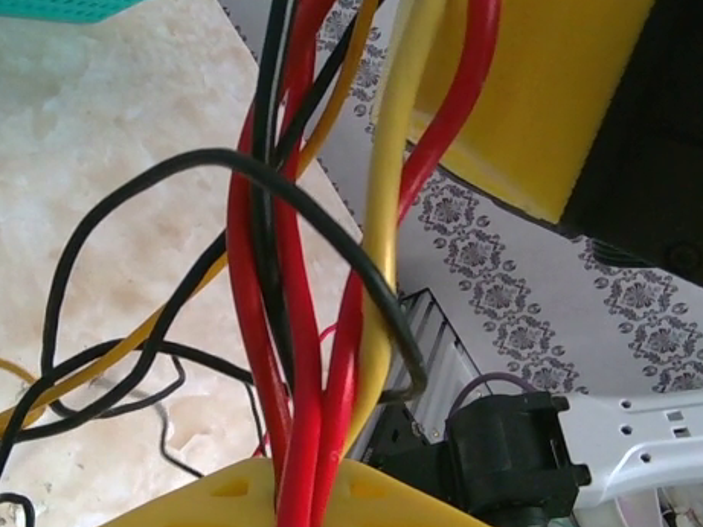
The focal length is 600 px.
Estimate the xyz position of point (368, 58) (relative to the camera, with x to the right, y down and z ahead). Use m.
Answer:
(0.017, -0.223, 0.660)

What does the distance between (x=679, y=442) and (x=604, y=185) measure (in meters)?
0.318

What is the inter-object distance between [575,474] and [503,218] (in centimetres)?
35.8

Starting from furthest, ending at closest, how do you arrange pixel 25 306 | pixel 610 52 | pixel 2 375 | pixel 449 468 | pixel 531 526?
pixel 449 468 > pixel 531 526 > pixel 25 306 > pixel 2 375 > pixel 610 52

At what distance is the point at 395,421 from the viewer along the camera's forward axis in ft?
1.737

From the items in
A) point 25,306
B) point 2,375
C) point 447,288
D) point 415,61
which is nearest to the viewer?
point 415,61

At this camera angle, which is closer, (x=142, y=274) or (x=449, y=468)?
(x=142, y=274)

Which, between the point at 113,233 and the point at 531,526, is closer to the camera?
the point at 113,233

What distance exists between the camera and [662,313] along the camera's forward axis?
0.674m

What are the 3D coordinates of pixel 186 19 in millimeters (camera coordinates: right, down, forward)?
(-150, -223, 537)

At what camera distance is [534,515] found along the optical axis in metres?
0.379

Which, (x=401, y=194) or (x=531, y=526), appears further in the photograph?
(x=531, y=526)

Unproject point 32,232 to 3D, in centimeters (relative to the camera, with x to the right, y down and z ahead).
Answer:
(-17.1, -1.7, 30.6)

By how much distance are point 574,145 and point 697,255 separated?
0.116 feet

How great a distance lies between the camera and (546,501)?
1.225 ft

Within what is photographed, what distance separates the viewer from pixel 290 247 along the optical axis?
0.256 ft

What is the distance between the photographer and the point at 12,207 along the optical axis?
302mm

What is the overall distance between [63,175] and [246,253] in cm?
31.0

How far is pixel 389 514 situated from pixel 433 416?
55.4cm

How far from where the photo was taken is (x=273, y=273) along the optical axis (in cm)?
7.7

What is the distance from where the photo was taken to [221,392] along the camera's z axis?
37.5 cm

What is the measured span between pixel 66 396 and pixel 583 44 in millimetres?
276

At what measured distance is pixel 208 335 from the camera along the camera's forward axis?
386 mm
